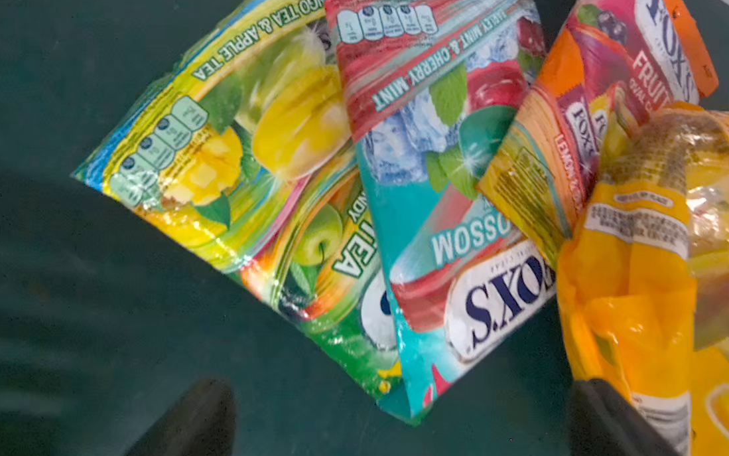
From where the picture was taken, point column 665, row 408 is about 17.0 centimeters away.
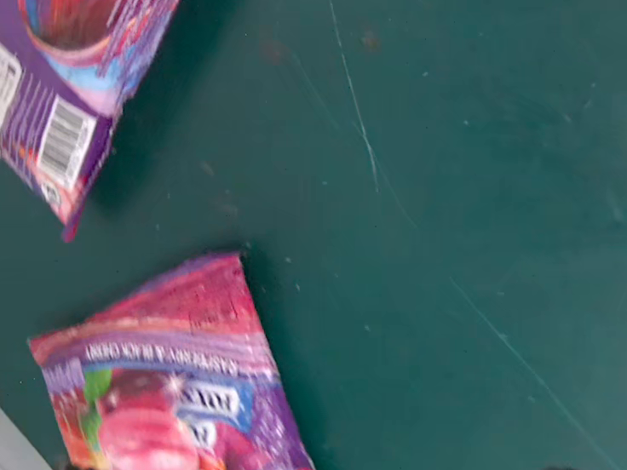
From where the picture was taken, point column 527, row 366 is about 20.3 centimeters away.
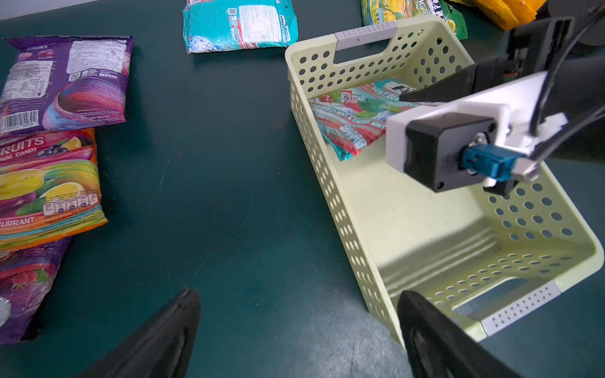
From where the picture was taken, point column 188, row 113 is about 28.6 centimeters away.
